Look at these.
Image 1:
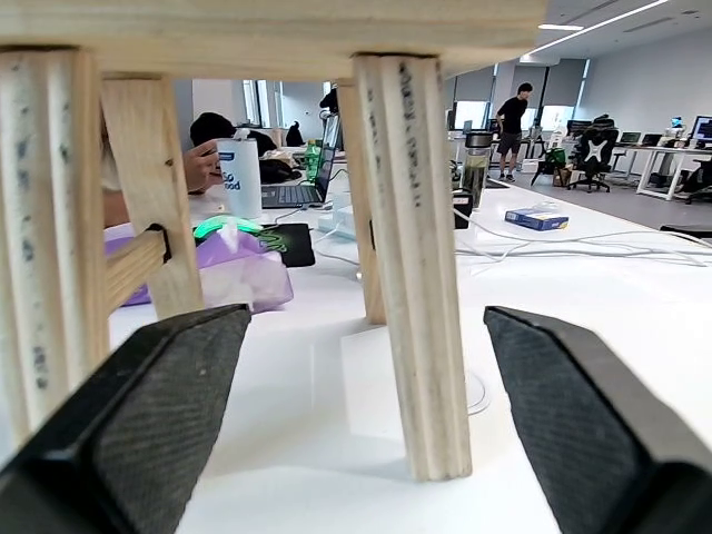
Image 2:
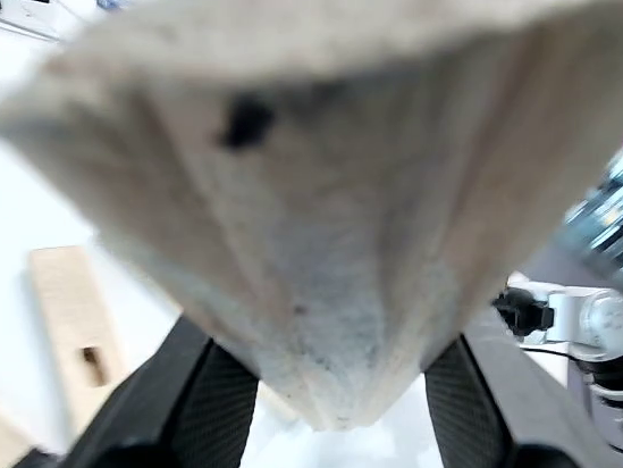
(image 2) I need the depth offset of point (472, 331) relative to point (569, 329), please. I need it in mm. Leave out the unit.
-256
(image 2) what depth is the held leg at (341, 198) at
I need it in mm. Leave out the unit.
42
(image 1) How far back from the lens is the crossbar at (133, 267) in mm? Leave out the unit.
198
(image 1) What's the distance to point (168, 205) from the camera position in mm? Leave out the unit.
235
